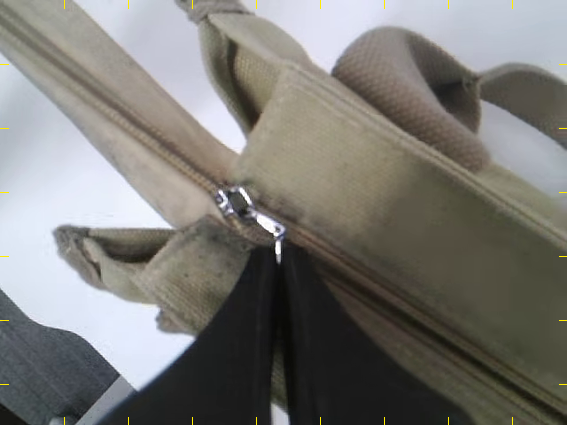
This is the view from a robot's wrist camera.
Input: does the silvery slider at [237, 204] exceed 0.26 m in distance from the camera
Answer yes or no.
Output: no
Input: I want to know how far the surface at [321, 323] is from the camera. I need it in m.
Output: 0.082 m
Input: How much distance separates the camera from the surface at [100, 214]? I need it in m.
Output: 0.357 m
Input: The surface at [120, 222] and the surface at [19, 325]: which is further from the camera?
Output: the surface at [19, 325]
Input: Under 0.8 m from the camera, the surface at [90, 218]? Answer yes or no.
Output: yes
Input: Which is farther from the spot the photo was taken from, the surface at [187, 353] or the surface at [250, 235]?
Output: the surface at [250, 235]
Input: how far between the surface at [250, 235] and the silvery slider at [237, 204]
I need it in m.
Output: 0.009 m
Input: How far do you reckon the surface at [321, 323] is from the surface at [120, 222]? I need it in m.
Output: 0.303 m
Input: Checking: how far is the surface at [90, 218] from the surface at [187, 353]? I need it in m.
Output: 0.320 m
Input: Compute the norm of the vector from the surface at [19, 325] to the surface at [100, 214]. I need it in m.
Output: 1.130 m
